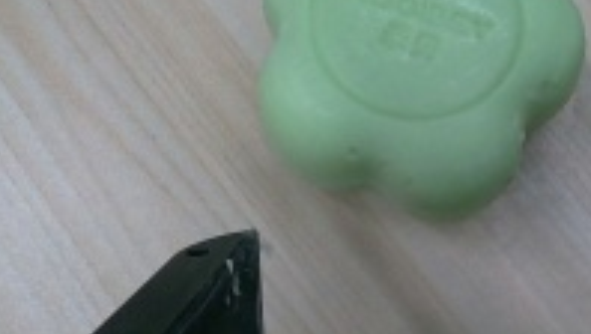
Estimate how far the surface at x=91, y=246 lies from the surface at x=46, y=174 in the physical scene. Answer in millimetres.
19 millimetres
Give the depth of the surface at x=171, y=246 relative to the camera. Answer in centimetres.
15.0 centimetres
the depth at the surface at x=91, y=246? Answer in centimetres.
15.3 centimetres
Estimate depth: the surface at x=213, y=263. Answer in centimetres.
8.5 centimetres
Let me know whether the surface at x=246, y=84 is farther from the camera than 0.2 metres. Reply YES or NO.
NO
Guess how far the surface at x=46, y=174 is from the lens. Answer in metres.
0.158 metres
